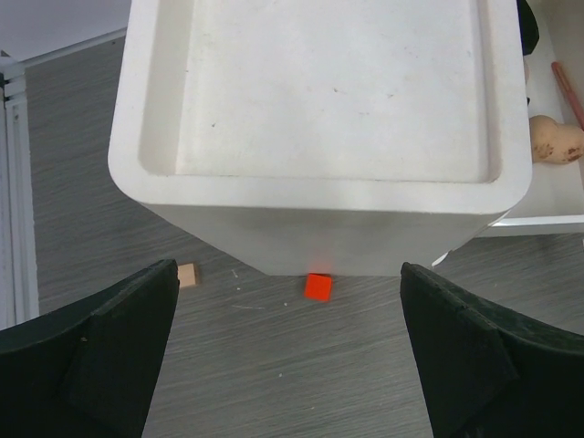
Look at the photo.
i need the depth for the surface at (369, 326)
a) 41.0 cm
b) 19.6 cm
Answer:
a
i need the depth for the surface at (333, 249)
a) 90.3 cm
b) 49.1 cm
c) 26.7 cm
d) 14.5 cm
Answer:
c
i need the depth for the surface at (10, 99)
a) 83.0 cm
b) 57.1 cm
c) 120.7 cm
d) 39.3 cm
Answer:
b
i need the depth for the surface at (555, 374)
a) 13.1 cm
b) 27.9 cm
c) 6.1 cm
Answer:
c
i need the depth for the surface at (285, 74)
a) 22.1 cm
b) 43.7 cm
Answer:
a
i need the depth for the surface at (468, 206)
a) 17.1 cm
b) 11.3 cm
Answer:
a
